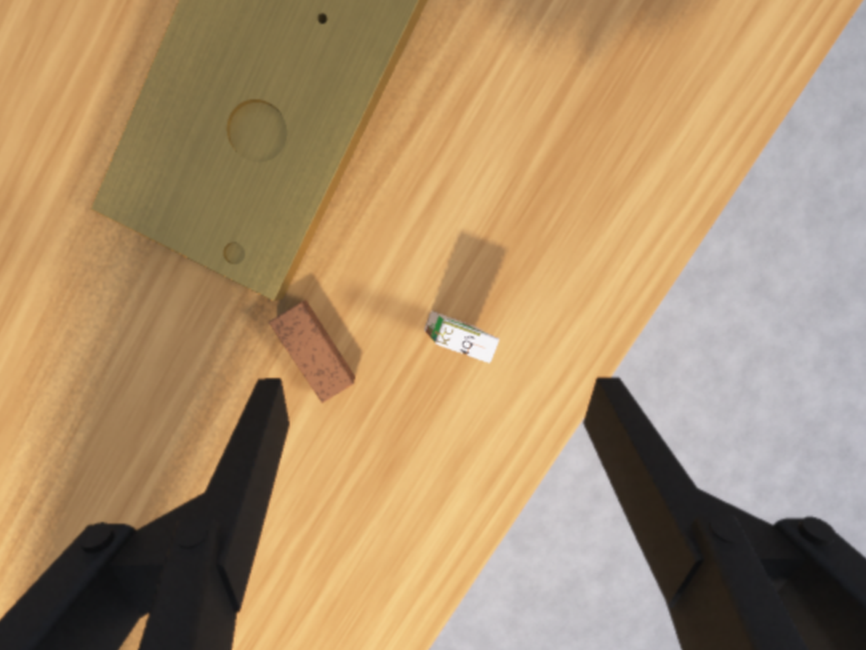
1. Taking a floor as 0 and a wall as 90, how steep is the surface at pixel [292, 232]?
0°
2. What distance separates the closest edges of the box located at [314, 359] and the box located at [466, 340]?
4.9 cm
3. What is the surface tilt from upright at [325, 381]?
90°
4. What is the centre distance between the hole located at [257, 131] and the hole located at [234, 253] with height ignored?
6.1 cm
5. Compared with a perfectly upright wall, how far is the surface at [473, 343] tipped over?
90°
